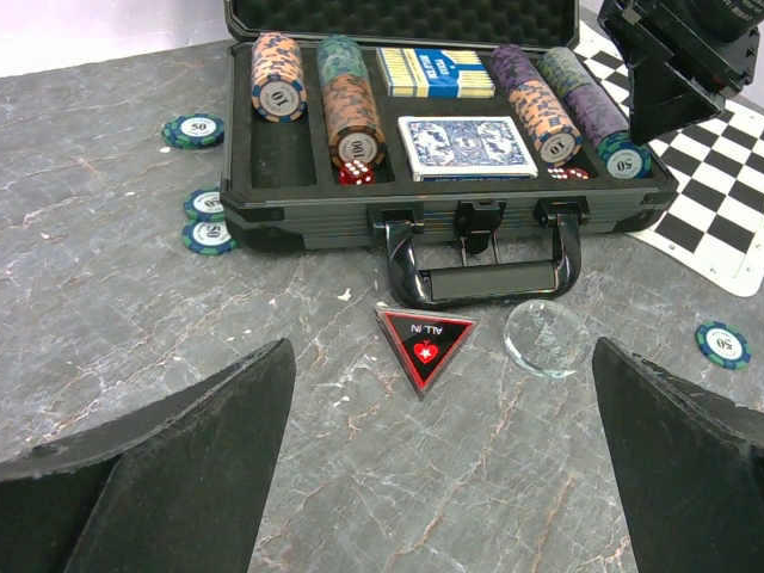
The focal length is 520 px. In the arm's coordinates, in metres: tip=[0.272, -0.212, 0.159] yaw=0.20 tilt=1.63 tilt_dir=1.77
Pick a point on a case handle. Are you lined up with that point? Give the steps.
Case handle: at (480, 269)
Spot straight below the gripper: (403, 524)
Offset right in the picture ≈ 0.042 m
Offset up in the picture ≈ 0.157 m
Picture right, in the arm's axes = (cos(yaw), sin(yaw)) = (cos(0.20), sin(0.20)) = (0.980, 0.199)
Picture up, in the arm's axes = (-sin(yaw), cos(yaw)) = (-0.199, 0.980)
Move = offset right × picture right + offset up × picture up = 0.042 × (0.980, 0.199) + 0.157 × (-0.199, 0.980) = (0.010, 0.162) m
Goal = tip + move = (0.272, -0.212) + (0.010, 0.162) = (0.282, -0.050) m
Distance to move = √(0.010² + 0.162²) = 0.162 m
Lined up (within 0.02 m)? 0.162 ≥ 0.02, so no
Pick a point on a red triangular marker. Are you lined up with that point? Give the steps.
Red triangular marker: at (425, 342)
Spot straight below the gripper: (403, 524)
Offset right in the picture ≈ 0.008 m
Offset up in the picture ≈ 0.105 m
Picture right, in the arm's axes = (cos(yaw), sin(yaw)) = (cos(0.20), sin(0.20)) = (0.980, 0.199)
Picture up, in the arm's axes = (-sin(yaw), cos(yaw)) = (-0.199, 0.980)
Move = offset right × picture right + offset up × picture up = 0.008 × (0.980, 0.199) + 0.105 × (-0.199, 0.980) = (-0.013, 0.104) m
Goal = tip + move = (0.272, -0.212) + (-0.013, 0.104) = (0.259, -0.108) m
Distance to move = √((-0.013)² + 0.104²) = 0.105 m
Lined up (within 0.02 m)? 0.105 ≥ 0.02, so no
